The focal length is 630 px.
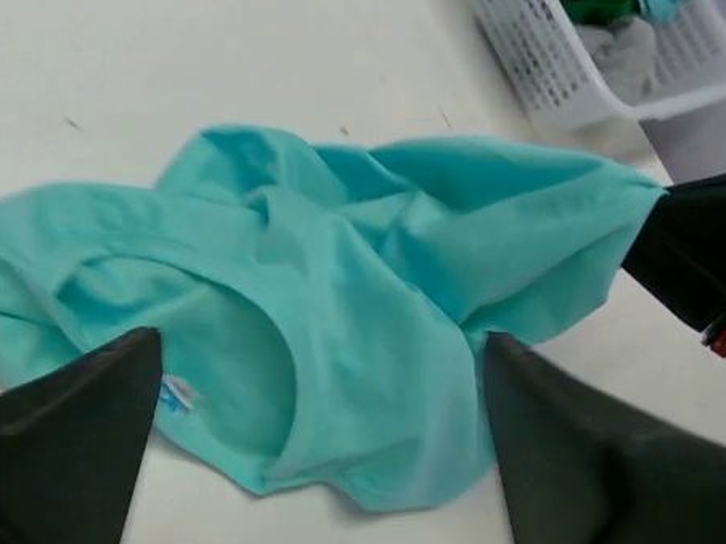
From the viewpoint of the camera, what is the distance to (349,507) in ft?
1.344

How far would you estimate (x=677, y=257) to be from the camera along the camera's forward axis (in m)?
0.294

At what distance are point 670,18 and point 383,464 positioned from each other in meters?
0.571

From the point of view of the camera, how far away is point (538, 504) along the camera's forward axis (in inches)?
4.26

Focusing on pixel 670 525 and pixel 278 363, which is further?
pixel 278 363

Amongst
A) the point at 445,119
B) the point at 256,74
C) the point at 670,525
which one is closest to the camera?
the point at 670,525

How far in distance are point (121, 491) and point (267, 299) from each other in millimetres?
222

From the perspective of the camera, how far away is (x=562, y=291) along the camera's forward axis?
12.59 inches

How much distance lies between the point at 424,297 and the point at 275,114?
0.719ft

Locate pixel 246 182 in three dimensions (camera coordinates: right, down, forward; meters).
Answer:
(-0.075, -0.058, 0.406)

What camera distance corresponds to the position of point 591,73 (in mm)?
523

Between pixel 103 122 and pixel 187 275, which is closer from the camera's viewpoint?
pixel 187 275

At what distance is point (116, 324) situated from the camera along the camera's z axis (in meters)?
0.341

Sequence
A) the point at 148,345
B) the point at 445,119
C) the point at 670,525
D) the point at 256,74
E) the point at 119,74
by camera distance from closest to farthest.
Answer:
the point at 670,525
the point at 148,345
the point at 119,74
the point at 256,74
the point at 445,119

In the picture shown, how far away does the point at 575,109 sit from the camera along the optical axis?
1.855ft

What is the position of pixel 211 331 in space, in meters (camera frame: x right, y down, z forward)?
(-0.085, 0.033, 0.352)

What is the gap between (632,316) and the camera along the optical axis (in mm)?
602

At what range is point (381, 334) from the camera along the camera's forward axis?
35.6 cm

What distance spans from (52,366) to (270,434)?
126 mm

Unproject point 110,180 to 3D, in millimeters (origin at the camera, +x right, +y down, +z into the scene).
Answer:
(-166, -60, 406)

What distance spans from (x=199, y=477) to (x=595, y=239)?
259 millimetres

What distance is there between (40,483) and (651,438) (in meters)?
0.087

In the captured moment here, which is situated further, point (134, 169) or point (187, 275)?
point (134, 169)
